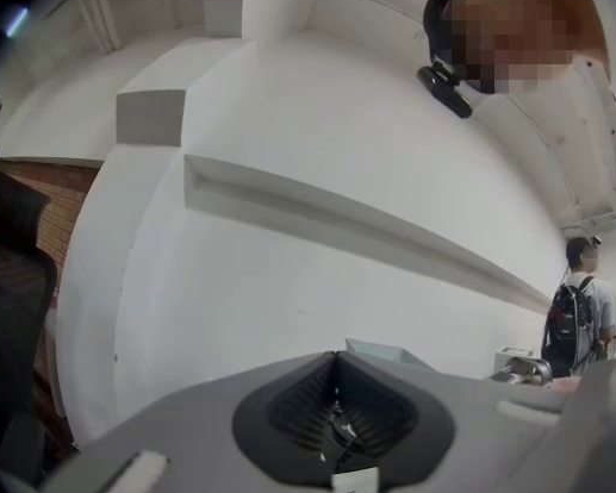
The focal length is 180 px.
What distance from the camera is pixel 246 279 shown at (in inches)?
26.49

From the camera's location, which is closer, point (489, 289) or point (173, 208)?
point (173, 208)

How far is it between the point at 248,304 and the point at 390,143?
90.8 centimetres

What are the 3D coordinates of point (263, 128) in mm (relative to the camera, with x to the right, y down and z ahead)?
(-182, -463, 651)

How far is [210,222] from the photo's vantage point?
27.84 inches

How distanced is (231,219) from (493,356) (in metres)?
1.853

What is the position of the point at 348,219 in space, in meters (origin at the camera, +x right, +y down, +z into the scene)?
(0.178, -0.122, 0.785)

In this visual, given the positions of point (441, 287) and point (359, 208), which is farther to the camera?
point (441, 287)

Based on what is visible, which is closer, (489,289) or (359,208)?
(359,208)

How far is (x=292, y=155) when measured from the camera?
0.634 metres

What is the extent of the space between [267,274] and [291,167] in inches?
15.84

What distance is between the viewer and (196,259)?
66.5cm

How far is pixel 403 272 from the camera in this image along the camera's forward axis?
2.525 ft

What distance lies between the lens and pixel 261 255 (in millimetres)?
702

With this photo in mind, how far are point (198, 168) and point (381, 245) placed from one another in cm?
85.5

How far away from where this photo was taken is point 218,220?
713 millimetres

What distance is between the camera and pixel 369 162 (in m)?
0.671
